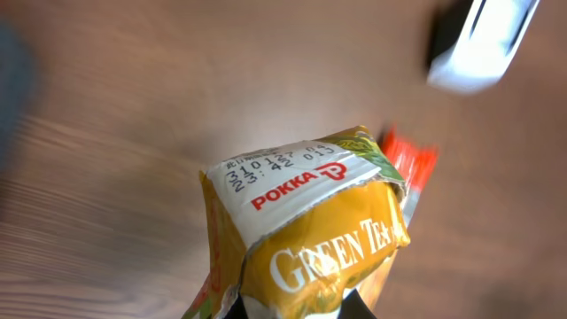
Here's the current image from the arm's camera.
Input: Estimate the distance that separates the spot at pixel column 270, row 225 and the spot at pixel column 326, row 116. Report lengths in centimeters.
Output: about 33 cm
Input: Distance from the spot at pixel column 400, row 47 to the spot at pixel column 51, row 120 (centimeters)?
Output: about 44 cm
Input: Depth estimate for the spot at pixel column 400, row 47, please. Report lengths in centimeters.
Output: about 41 cm
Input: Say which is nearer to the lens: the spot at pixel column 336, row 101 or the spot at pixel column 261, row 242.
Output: the spot at pixel column 261, row 242
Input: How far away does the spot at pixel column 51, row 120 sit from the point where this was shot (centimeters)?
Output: about 30 cm
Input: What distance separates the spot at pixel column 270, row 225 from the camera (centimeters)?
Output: about 6 cm
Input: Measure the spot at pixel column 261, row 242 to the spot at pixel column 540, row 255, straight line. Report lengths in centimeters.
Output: about 60 cm
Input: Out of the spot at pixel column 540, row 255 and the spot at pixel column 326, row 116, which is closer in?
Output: the spot at pixel column 326, row 116
